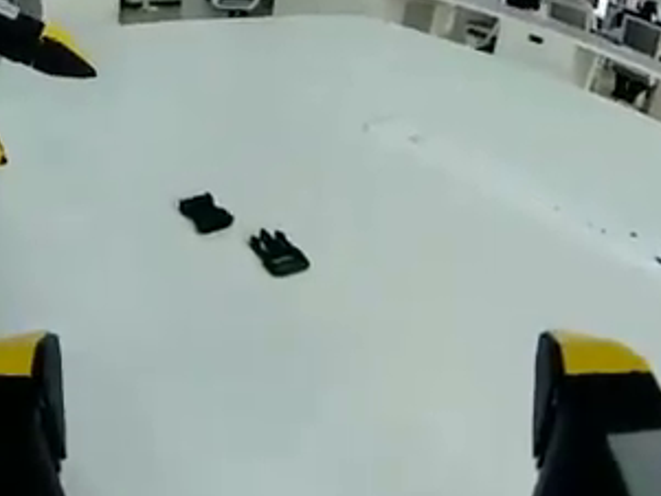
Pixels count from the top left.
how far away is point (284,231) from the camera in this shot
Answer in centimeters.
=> 25.0
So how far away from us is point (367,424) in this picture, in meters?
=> 0.164
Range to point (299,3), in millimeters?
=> 2629
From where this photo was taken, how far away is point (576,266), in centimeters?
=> 26.7
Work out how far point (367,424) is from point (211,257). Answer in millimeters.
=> 110
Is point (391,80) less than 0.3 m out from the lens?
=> no
